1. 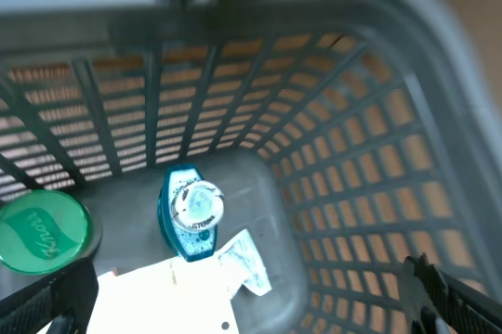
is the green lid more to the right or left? left
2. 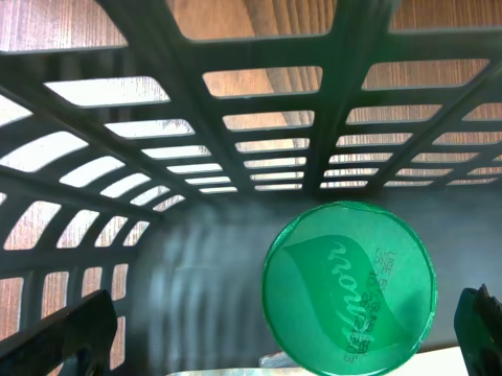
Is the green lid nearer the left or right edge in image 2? right
